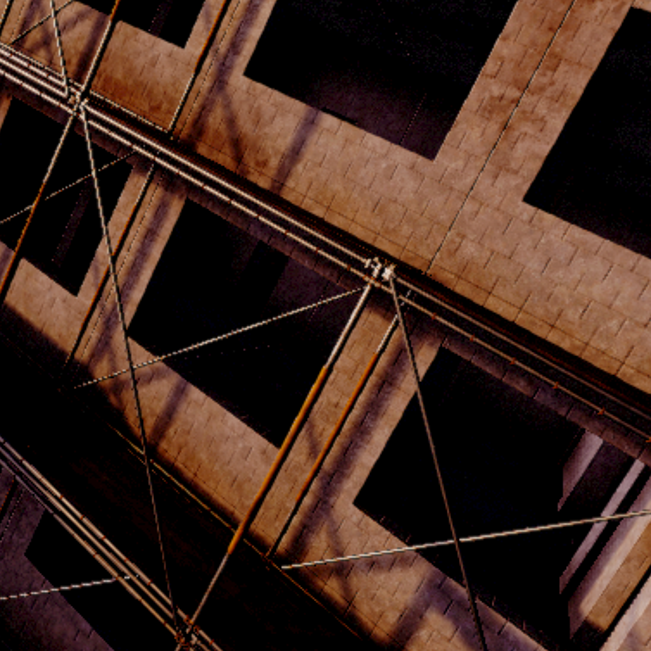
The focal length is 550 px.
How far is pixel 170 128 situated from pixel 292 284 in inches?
343

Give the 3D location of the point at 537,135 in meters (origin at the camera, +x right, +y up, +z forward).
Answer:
(2.27, 2.05, 5.81)

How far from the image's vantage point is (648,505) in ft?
27.6

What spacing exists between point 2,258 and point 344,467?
6.57 meters

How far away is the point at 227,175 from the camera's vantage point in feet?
18.4

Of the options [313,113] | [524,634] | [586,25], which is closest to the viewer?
[586,25]

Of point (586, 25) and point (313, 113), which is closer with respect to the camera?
point (586, 25)

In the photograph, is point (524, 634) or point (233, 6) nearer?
point (524, 634)

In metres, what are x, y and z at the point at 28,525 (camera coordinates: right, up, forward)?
(-4.66, -3.10, 8.87)

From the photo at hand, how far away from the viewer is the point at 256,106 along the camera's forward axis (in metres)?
7.08

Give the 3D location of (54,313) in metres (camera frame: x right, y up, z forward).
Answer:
(-4.22, 0.22, 8.56)

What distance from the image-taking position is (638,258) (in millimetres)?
5518

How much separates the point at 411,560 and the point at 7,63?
755cm

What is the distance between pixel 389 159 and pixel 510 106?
1.44 m

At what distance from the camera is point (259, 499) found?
524cm

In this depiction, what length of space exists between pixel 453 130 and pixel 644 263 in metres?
2.44

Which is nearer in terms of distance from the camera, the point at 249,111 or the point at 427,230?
the point at 427,230

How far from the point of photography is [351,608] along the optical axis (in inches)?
270

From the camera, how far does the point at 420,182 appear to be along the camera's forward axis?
6305mm

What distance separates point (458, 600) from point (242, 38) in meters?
7.36

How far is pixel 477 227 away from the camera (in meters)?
6.09

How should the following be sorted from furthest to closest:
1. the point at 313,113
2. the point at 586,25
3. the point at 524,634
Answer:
the point at 313,113, the point at 524,634, the point at 586,25

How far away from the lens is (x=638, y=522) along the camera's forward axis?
843cm
